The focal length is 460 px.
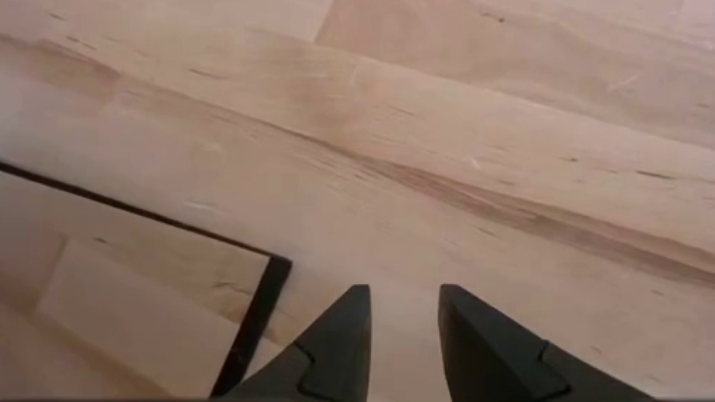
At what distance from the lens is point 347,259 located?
0.657 ft

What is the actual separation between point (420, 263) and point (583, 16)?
0.13 meters

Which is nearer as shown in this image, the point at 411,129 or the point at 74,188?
the point at 411,129

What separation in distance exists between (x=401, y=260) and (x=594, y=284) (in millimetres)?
76

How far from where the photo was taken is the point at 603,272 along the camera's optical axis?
172 mm

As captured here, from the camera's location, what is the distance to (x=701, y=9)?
0.19 meters

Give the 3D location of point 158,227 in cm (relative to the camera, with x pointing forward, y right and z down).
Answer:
(22.9, -9.9, 1.4)

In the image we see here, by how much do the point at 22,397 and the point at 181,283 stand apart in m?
0.10

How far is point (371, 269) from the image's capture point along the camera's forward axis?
19.6 centimetres

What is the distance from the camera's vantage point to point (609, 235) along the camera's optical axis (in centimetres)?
17.6

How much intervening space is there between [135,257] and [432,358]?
0.15m

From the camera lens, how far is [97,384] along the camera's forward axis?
216 mm

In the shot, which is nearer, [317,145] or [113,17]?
[317,145]

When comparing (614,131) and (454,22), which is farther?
(454,22)

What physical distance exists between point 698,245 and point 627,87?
69 millimetres

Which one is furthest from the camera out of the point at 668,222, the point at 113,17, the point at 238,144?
the point at 113,17

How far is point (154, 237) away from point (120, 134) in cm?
6.4

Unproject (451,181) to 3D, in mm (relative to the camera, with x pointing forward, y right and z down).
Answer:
(198, 40, -8)

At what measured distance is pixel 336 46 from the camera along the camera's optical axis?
0.23m

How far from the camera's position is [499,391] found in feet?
0.23

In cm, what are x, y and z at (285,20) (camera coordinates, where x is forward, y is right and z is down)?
(24.3, -3.7, -9.3)

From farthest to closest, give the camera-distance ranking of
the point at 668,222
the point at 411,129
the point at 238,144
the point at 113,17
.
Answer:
the point at 113,17
the point at 238,144
the point at 411,129
the point at 668,222

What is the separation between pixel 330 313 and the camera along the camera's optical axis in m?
0.09
